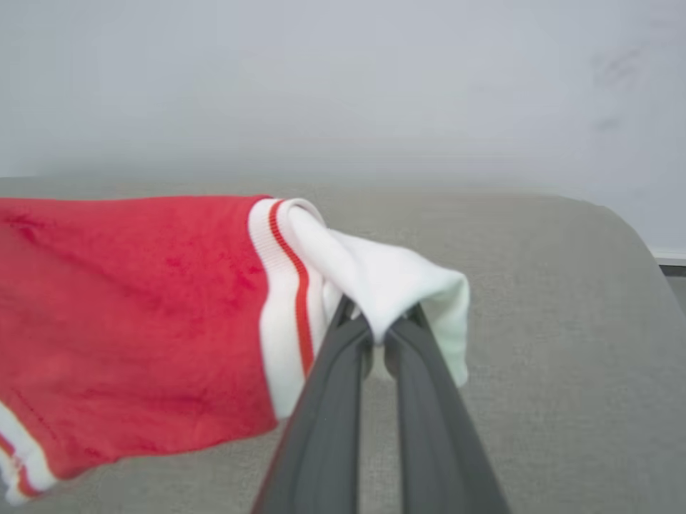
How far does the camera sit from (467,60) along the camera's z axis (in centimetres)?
47.0

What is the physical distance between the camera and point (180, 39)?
1.681ft

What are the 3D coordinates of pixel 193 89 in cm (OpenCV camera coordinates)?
(-23.9, -26.9, 57.0)

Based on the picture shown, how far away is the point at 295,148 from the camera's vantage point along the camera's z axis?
628 millimetres

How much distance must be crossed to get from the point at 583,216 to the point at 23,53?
0.87m

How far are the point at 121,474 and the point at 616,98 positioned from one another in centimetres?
71.9

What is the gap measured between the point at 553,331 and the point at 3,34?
869mm

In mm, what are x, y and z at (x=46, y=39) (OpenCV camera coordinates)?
(-456, -334, 543)

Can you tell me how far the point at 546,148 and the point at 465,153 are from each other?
0.13m

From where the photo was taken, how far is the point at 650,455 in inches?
9.34

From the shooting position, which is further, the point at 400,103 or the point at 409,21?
the point at 400,103

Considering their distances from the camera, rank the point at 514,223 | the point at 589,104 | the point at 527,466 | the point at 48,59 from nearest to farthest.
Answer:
the point at 527,466 → the point at 514,223 → the point at 589,104 → the point at 48,59

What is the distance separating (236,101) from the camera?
575 millimetres

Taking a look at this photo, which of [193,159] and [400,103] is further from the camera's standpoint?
[193,159]

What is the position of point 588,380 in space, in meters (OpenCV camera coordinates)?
(0.208, 0.105, 0.276)

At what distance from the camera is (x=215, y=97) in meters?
0.58

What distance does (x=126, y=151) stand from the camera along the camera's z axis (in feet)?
2.27

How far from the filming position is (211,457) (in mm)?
266

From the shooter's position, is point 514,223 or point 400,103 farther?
point 400,103

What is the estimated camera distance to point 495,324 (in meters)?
0.31

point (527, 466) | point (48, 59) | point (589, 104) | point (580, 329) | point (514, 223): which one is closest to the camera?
point (527, 466)

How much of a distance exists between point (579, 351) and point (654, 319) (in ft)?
0.32

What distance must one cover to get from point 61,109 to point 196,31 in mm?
332
